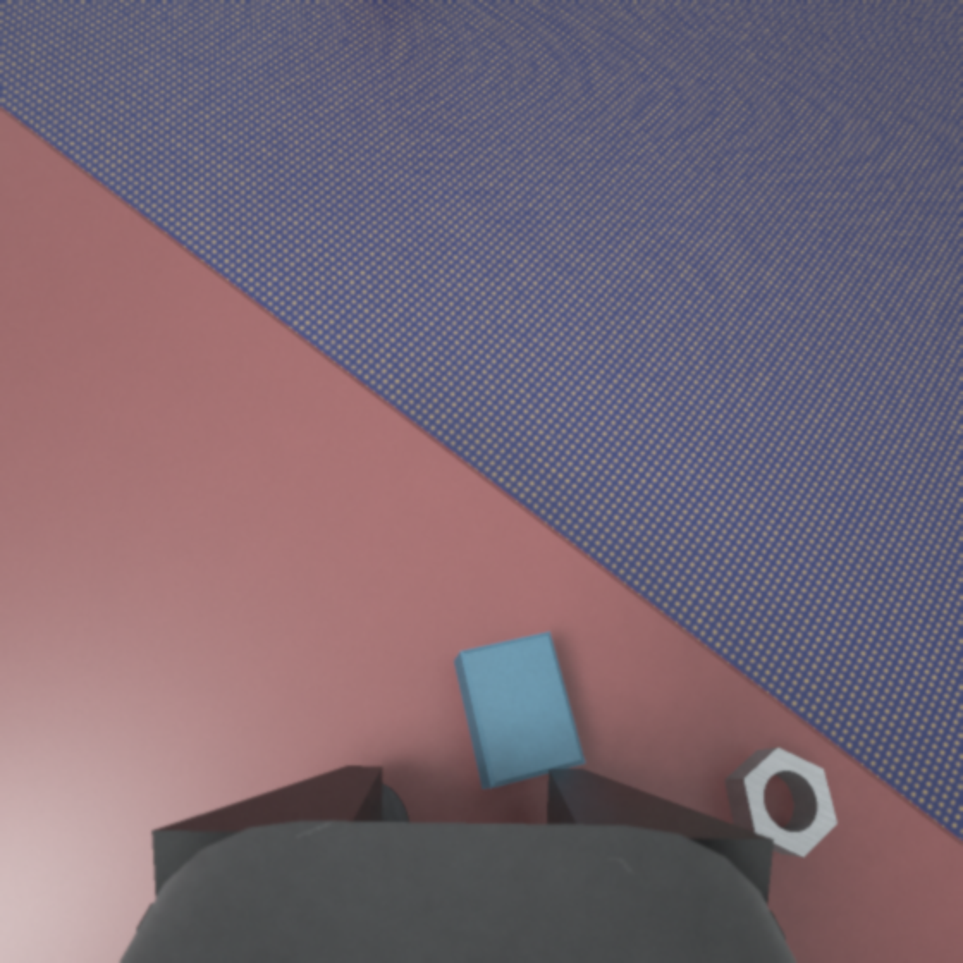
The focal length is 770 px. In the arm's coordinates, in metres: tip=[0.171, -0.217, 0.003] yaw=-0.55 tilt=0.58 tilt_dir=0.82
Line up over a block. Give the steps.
Block: at (516, 711)
Spot straight below the gripper: (456, 797)
Offset right in the image ~ 0.011 m
Offset up in the image ~ 0.017 m
Image right, in the arm's axes = (cos(yaw), sin(yaw)) = (cos(-0.55), sin(-0.55)) = (0.853, -0.523)
Image up, in the arm's axes = (-sin(yaw), cos(yaw)) = (0.523, 0.853)
Move = offset right * image right + offset up * image up = 0.011 * (0.853, -0.523) + 0.017 * (0.523, 0.853) = (0.018, 0.009) m
New position = tip + move = (0.171, -0.217) + (0.018, 0.009) = (0.189, -0.208) m
Length of the move = sqrt(0.018**2 + 0.009**2) = 0.02012 m
Lined up already (within 0.02 m)? 0.02012 >= 0.02, so no
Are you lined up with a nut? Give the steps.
Nut: at (803, 795)
Spot straight below the gripper: (456, 797)
Offset right in the image ~ 0.078 m
Offset up in the image ~ 0.002 m
Image right, in the arm's axes = (cos(yaw), sin(yaw)) = (cos(-0.55), sin(-0.55)) = (0.853, -0.523)
Image up, in the arm's axes = (-sin(yaw), cos(yaw)) = (0.523, 0.853)
Move = offset right * image right + offset up * image up = 0.078 * (0.853, -0.523) + 0.002 * (0.523, 0.853) = (0.068, -0.039) m
New position = tip + move = (0.171, -0.217) + (0.068, -0.039) = (0.239, -0.256) m
Length of the move = sqrt(0.068**2 + (-0.039)**2) = 0.078 m
Lined up (within 0.02 m)? 0.078 >= 0.02, so no
